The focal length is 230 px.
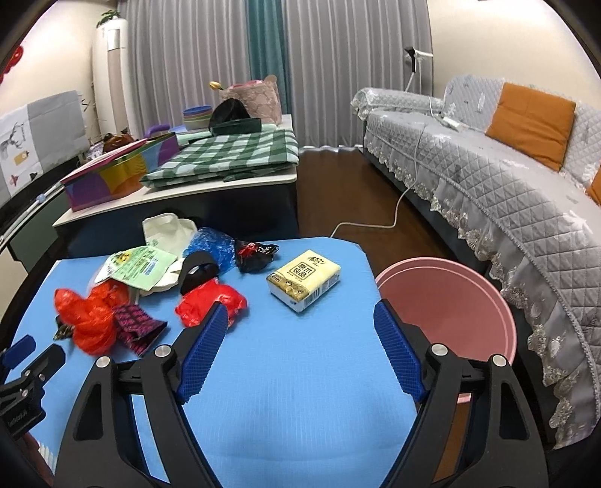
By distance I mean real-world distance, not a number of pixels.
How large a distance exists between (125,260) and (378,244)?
0.790 meters

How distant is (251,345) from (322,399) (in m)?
0.092

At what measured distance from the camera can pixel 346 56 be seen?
150.3cm

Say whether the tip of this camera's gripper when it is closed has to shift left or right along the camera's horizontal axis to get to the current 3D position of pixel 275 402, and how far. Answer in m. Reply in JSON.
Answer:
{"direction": "left", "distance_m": 0.023}

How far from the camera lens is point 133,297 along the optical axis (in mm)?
263

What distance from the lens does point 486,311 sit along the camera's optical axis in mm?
286

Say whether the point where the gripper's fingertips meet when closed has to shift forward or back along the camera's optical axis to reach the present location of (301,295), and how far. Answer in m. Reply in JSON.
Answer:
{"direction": "forward", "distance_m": 0.111}

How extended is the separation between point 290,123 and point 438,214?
2.234 feet

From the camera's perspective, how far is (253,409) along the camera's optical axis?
165mm

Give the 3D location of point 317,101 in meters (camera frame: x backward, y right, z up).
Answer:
(-1.778, 0.155, 1.304)

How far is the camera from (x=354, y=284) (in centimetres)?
28.1

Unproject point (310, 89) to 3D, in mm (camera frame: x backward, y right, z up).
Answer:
(-1705, 90, 1398)

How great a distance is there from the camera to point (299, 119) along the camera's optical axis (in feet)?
6.174

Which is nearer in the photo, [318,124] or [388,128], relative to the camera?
[388,128]

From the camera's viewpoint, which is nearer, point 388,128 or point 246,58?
point 388,128

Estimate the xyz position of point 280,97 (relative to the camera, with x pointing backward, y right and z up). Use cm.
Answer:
(-170.0, -17.0, 130.0)

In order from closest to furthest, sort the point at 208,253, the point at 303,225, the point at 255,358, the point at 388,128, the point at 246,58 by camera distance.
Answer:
the point at 255,358
the point at 208,253
the point at 303,225
the point at 388,128
the point at 246,58

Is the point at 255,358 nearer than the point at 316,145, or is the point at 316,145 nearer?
the point at 255,358

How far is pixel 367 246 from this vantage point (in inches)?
32.88

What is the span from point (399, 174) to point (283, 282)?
101.6cm

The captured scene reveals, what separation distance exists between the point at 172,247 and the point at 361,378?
32.0 centimetres

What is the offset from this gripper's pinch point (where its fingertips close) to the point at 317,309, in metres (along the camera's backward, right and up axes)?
(-0.125, 0.019, -0.034)

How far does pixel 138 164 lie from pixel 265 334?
1.252ft

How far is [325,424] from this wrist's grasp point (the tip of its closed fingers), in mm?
118

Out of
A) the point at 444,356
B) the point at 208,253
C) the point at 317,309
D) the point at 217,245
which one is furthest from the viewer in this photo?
the point at 217,245

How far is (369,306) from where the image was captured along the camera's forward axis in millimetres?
251

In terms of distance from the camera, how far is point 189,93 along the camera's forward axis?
159.9 cm
